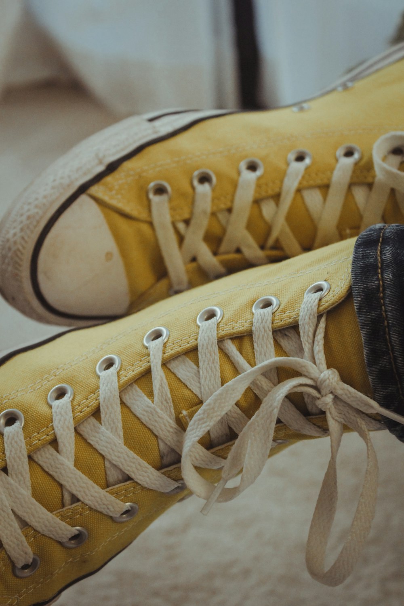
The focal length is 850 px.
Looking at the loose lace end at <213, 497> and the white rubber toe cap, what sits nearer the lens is the loose lace end.
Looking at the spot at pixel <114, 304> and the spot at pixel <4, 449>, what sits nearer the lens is the spot at pixel <4, 449>.
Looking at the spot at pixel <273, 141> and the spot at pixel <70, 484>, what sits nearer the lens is the spot at pixel <70, 484>.
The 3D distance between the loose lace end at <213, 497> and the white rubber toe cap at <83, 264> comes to 15.3 centimetres.
